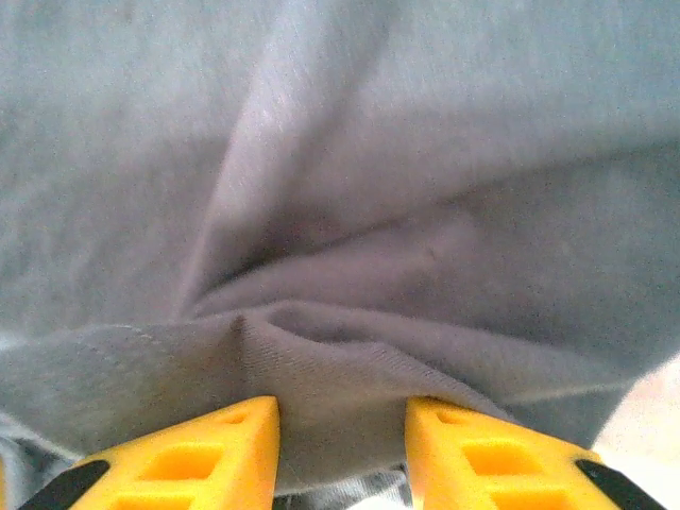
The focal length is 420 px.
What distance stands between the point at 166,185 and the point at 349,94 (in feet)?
0.219

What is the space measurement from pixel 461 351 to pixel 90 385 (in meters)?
0.070

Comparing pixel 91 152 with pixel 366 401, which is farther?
pixel 91 152

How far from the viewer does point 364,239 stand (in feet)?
0.358

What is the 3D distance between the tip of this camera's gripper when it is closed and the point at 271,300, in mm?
32

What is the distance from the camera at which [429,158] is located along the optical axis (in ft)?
0.346

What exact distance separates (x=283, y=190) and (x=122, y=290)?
72mm

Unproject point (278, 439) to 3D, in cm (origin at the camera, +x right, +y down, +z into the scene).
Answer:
(-1.4, 4.0, 9.4)

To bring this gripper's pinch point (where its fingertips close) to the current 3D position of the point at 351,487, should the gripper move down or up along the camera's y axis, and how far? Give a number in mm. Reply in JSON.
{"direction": "down", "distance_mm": 25}

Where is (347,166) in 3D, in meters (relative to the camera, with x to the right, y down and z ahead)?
(0.002, -0.025, 0.111)

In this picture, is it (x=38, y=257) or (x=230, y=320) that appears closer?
(x=230, y=320)

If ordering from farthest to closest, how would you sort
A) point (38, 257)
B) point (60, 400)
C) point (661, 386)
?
point (38, 257), point (661, 386), point (60, 400)

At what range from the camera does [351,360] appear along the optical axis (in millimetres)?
83

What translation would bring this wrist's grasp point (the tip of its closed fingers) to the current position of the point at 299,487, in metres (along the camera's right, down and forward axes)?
(-0.010, 0.018, 0.004)

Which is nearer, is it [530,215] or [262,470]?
[262,470]

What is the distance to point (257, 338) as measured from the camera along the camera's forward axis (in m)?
0.088

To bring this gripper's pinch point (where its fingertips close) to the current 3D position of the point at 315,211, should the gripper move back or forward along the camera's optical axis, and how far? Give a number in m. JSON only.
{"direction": "forward", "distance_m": 0.019}

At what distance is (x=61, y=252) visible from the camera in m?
0.148

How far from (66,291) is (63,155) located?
1.92 inches

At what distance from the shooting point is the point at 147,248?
0.452ft

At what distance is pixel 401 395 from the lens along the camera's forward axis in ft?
0.280

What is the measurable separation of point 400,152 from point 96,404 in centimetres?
8.7

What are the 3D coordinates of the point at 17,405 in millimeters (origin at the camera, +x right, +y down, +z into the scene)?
(-55, 25, 70)

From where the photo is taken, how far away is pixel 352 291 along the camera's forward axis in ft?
0.337

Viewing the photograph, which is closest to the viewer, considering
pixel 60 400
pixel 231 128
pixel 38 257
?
pixel 60 400

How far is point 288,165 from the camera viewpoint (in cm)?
11.1

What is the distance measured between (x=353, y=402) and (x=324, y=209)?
0.050 meters
